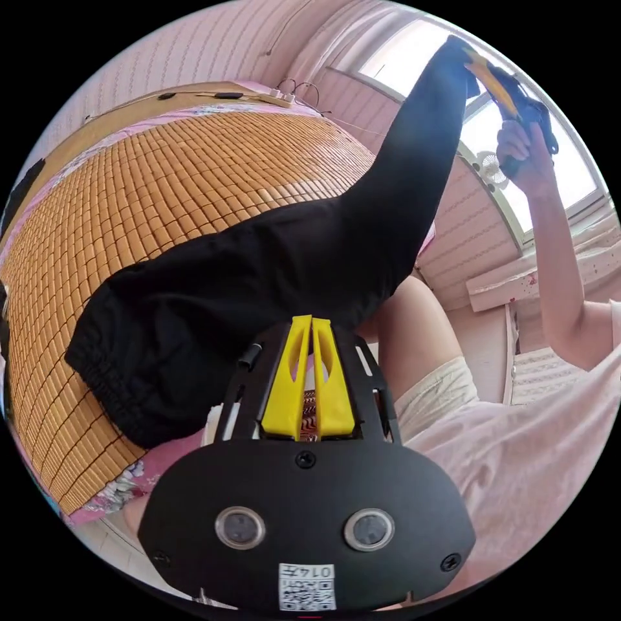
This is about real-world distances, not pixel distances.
Between the point at x=160, y=221 and the point at x=457, y=217, what's the distance? Tell me briefly.
It comes to 1834 millimeters.
Which is farther away in this picture, the point at x=457, y=217 or the point at x=427, y=359? Tell me briefly.
The farther one is the point at x=457, y=217.
Judge whether the point at x=439, y=294 lies more than 700 millimeters away from the camera.
Yes
How do the point at x=222, y=193 and the point at x=160, y=221 compare, which is closer to the camera? Tell me briefly.
The point at x=160, y=221 is the nearer one.
For this image, determine the depth of the point at x=451, y=337. Tell me briefly.
338 millimeters from the camera.
Tell me the distance from the viewpoint to the point at x=239, y=185. Tell me briefly.
About 347 millimeters.
how far away is the point at x=439, y=294 from the point at x=239, y=185
Tell me briefly.
I'd say 1969 millimeters.
